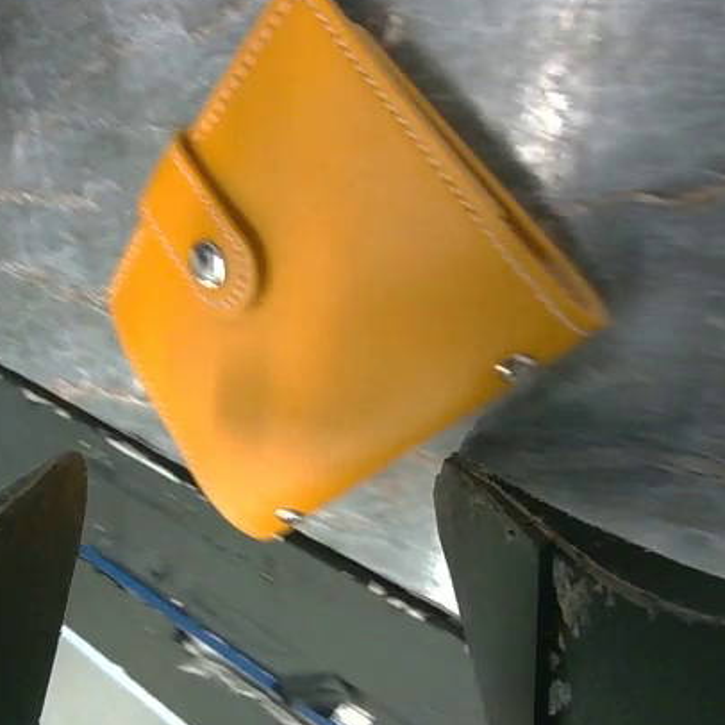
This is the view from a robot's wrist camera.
Query: hand lined up w/ the card holder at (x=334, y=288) to within 2 inches?
Result: Yes.
Query: Suppose you drive the end effector forward by 2 inches. Would you still come up short of the card holder?
Result: No.
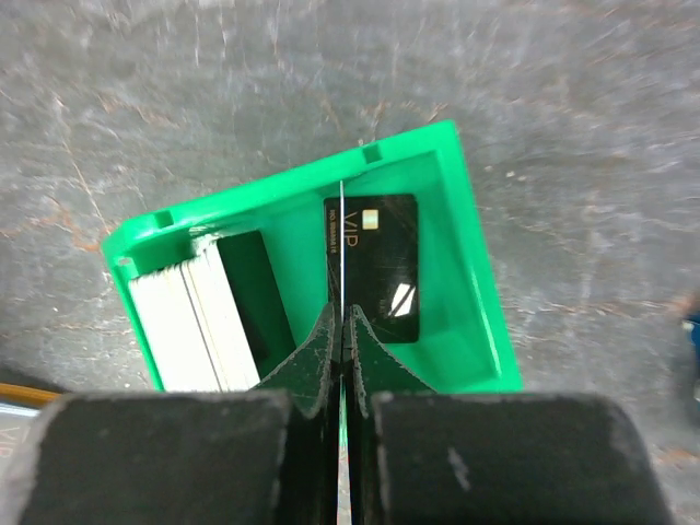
Query: Suppose you drive the end effector forward by 0.5 inches. Would you still come up short of the green bin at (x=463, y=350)?
Result: Yes.
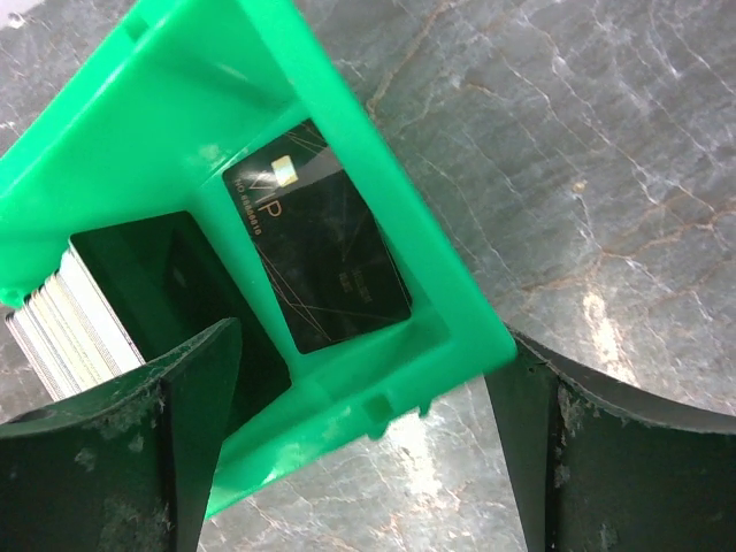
Query: Suppose you drive the end effector forward by 1.1 inches. Would you still come up short of the black VIP card at (x=313, y=229)?
Result: Yes.
